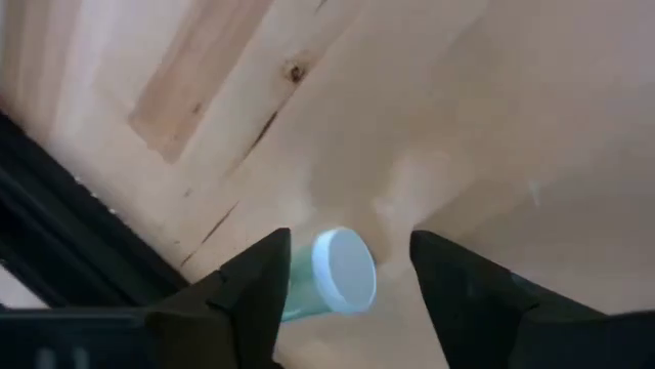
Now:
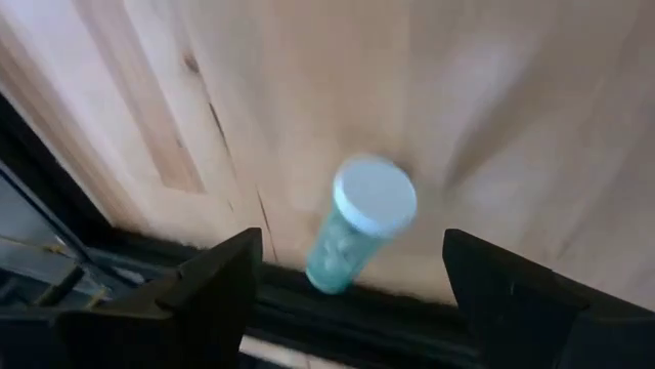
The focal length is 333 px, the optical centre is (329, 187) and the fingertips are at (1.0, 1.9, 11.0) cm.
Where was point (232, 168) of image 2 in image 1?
[232, 170]
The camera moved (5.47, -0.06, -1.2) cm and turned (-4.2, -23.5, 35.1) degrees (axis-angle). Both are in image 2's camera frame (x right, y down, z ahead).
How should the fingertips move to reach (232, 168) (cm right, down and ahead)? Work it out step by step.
Match in image 1: (232, 170)
Lens distortion: small
With the camera's turn undone = (232, 170) rotated by (4.2, 23.5, -35.1) degrees = (364, 164)
Shift in x = 364 - 232 = 132 px
Pixels from centre = 364 - 329 = 35 px
Depth = (focal length * move right - pixels from centre * move ahead) / shift = (333 * 5.47 - 35 * (-1.2)) / 132 = (1821.51 - (-42)) / 132 = 1863.51 / 132 = 14.1 cm
Right of the camera = (x - centre x) * depth / focal length = (232 - 329) * 14.1 / 333 = -4.1 cm
Down from the camera = (y - centre y) * depth / focal length = (168 - 187) * 14.1 / 333 = -0.8 cm
From the fingertips = (right, down, depth) - fingertips = (-4.1, -0.8, 14.1) - (1.0, 1.9, 11.0) = (-5.1, -2.7, 3.1) cm
If I closed now, would that point be between the fingertips? no
